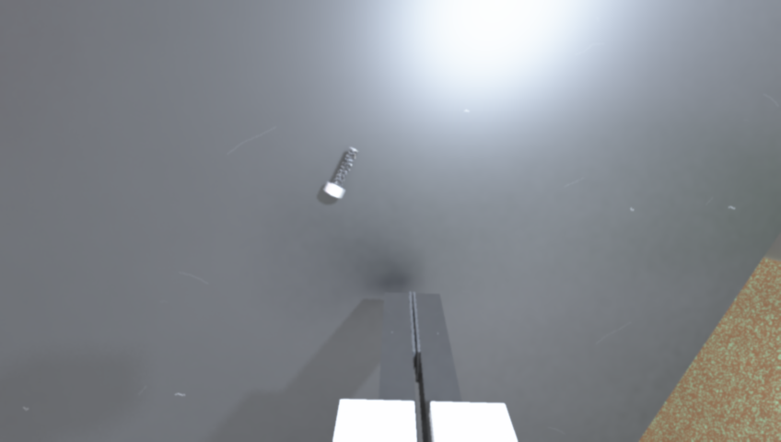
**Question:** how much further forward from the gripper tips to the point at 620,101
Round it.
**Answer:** 5 centimeters

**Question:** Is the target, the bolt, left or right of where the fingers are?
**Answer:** Left

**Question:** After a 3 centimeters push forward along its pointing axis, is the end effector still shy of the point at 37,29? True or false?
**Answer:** False

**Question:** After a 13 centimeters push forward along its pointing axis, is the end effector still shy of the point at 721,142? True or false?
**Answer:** False

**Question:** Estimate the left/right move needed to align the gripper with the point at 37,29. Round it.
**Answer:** Left 15 centimeters

